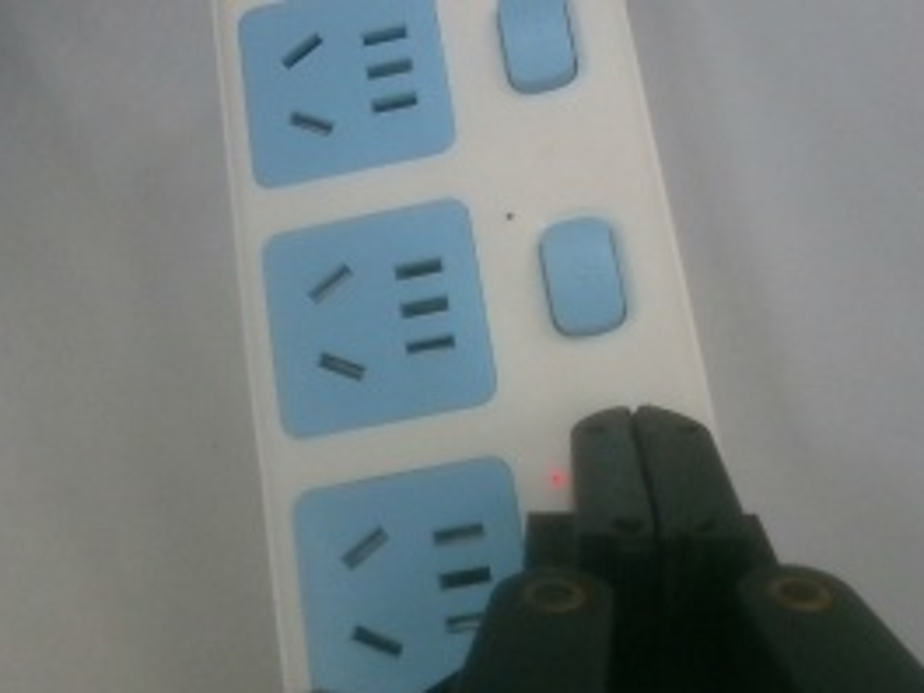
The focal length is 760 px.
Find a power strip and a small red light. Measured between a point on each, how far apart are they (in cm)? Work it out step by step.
Power strip: at (355, 316), depth ≈ 11.9 cm
Small red light: at (558, 481), depth ≈ 11.3 cm
Difference across the image ≈ 4.1 cm
Depth difference = 11.9 − 11.3 = 0.6 cm
Total distance = √(difference across the image² + depth difference²) = √(4.1² + 0.6²) = 4.1 cm
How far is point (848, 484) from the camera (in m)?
0.14
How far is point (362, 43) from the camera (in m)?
0.13
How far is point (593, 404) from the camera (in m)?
0.12
